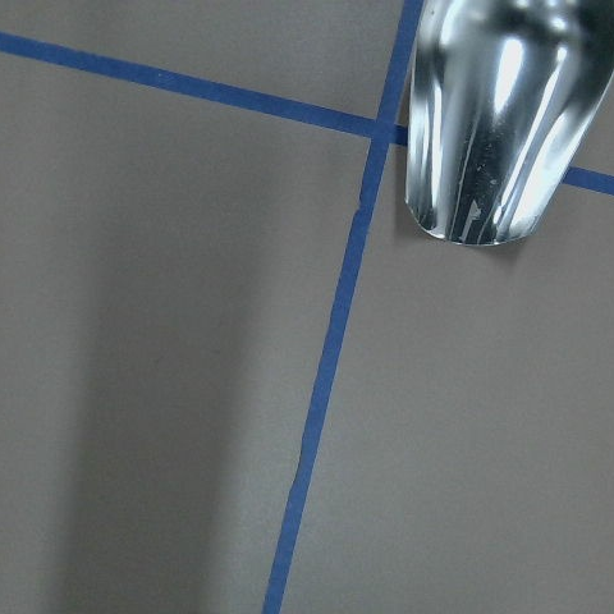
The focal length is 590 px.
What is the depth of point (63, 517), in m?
0.335
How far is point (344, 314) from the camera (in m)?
0.328
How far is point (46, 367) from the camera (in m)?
0.328
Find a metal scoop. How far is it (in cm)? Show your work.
Pixel: (475, 192)
Endpoints: (411, 115), (588, 125)
Apparent size = sqrt((588 - 411)^2 + (125 - 115)^2) = 177 px
Physical size ≈ 8.9 cm
Distance from the camera = focal length * physical size / apparent size = 590 * 8.9 / 177 = 29.7 cm
